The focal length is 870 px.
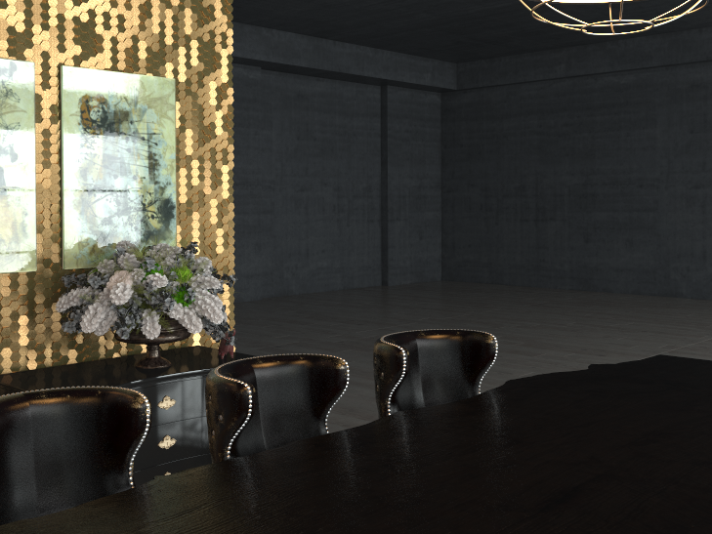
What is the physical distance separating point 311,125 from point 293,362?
12714 millimetres

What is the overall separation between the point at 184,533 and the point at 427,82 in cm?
1520

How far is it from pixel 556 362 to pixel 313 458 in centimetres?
672

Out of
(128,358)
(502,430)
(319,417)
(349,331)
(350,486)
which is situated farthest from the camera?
(349,331)

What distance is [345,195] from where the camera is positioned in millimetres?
15812

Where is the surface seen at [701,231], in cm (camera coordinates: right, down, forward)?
(557, -57, 1403)

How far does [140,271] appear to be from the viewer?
165 inches

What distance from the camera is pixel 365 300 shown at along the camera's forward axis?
46.5ft

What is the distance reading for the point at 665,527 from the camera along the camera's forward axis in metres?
1.77

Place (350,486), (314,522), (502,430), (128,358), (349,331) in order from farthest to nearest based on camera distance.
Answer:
(349,331), (128,358), (502,430), (350,486), (314,522)

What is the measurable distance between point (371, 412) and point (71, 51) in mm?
3454

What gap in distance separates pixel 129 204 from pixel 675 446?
335cm

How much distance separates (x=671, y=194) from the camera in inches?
564

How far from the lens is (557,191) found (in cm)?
1577

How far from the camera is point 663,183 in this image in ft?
47.3

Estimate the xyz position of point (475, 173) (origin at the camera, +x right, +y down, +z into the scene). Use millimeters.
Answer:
(2342, -1846, 16990)

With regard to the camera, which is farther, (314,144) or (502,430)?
(314,144)

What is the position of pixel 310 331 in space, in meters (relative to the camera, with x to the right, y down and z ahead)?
(-0.57, 0.79, 10.73)

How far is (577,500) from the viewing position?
6.32 ft

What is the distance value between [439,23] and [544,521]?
39.9ft

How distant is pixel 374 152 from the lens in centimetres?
1634

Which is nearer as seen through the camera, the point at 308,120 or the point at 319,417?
the point at 319,417

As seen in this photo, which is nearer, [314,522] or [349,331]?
[314,522]
